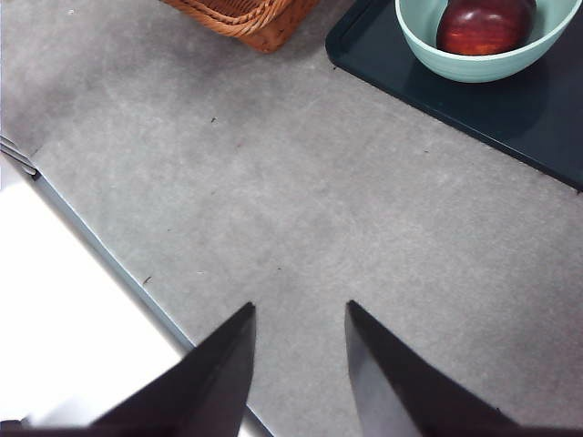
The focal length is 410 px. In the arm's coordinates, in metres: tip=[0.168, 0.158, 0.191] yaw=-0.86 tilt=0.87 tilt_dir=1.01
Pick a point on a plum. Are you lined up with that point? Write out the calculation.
Plum: pixel (485, 25)
Going straight down, the gripper lands at: (383, 369)
Gap right in the picture ≈ 0.095 m
Gap up in the picture ≈ 0.211 m
Picture right, in the arm's axes = (cos(yaw), sin(yaw)) = (cos(-0.86), sin(-0.86)) = (0.652, -0.758)
Picture up, in the arm's axes = (-sin(yaw), cos(yaw)) = (0.758, 0.652)
Move = gap right × picture right + gap up × picture up = 0.095 × (0.652, -0.758) + 0.211 × (0.758, 0.652) = (0.222, 0.066) m
Goal = tip + move = (0.168, 0.158) + (0.222, 0.066) = (0.390, 0.224) m
Length of the move = √(0.222² + 0.066²) = 0.232 m
Lined up (within 0.02 m)? 0.232 ≥ 0.02, so no
